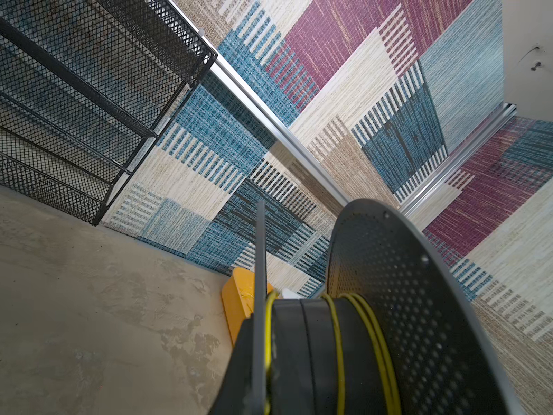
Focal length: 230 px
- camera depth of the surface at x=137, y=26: 33.3 cm
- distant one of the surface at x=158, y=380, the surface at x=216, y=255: the surface at x=216, y=255
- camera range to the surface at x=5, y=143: 34.3 cm
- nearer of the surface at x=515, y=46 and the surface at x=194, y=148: the surface at x=194, y=148
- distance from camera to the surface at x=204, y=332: 46.0 cm
